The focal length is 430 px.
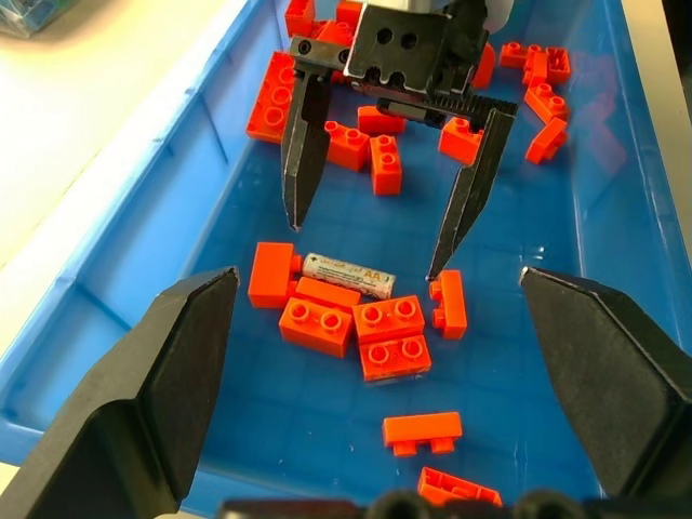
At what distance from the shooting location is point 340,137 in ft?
0.812

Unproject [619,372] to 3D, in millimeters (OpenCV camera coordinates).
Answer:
(42, 17, 65)

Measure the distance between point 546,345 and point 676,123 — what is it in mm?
267

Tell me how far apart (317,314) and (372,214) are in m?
0.075

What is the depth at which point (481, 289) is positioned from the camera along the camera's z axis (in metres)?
0.213

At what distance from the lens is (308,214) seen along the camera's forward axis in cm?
24.0

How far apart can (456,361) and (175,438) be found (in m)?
0.150

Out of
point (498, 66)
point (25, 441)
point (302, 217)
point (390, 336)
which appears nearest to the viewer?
point (25, 441)

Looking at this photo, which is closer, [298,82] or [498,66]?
[298,82]

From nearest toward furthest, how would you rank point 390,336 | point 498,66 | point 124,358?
point 124,358 → point 390,336 → point 498,66

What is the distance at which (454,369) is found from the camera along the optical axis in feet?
0.628

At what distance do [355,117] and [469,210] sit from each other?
0.143 m

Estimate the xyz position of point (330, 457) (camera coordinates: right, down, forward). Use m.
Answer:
(-0.007, 0.080, 0.172)

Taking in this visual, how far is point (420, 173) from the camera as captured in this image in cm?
25.5

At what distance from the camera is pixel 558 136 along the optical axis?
25.1 cm

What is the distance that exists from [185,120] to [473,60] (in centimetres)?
12.7

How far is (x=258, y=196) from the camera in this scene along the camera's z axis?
0.247 m

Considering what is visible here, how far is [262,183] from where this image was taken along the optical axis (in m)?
0.253

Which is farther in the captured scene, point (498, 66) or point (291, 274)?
point (498, 66)

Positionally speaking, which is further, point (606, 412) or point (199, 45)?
point (199, 45)

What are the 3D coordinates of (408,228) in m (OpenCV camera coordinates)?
(0.033, -0.018, 0.233)

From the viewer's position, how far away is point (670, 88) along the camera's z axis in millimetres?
288

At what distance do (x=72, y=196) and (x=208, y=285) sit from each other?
0.737ft
